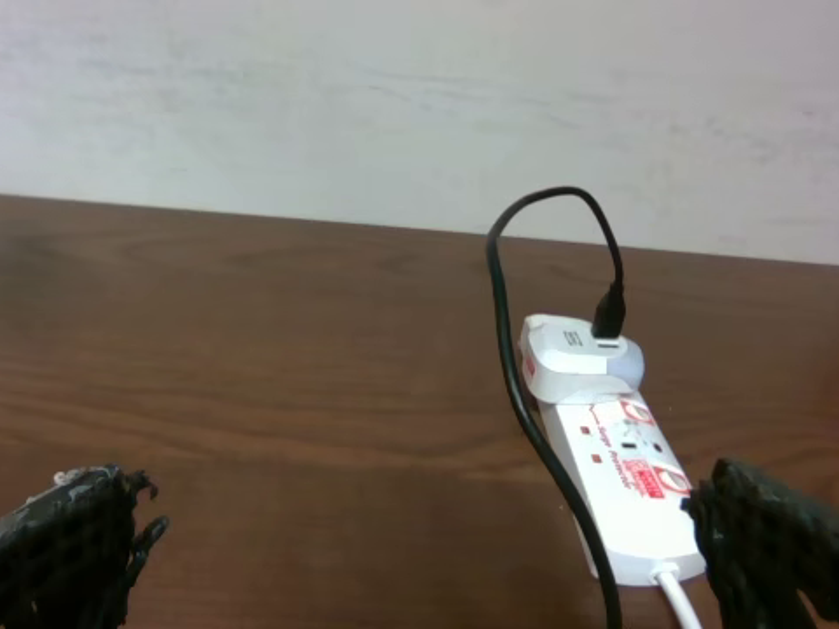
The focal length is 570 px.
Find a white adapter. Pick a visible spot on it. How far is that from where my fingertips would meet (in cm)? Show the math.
Where the fingertips would meet: pixel (404, 520), depth ≈ 9.5 cm
White adapter: pixel (582, 369), depth ≈ 34.0 cm
Ahead = object depth - fingertip depth = 34.0 - 9.5 = 24.5 cm
Right of the fingertips ≈ 10.6 cm
Down from the fingertips ≈ 0.0 cm
Straight-line distance = √(ahead² + right² + down²) = √(24.5² + 10.6² + 0.0²) = 26.7 cm
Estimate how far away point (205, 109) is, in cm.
56.0
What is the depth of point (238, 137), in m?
0.575
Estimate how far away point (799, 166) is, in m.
0.593
